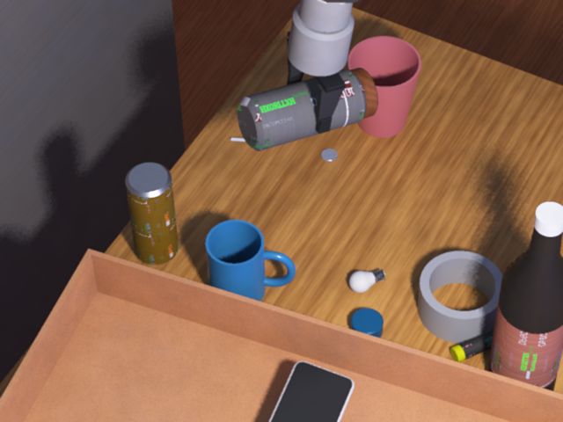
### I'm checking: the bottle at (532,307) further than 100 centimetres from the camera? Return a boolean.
true

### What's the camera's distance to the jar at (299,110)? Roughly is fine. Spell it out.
one hundred seventy-nine centimetres

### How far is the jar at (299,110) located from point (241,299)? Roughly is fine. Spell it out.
twenty-two centimetres

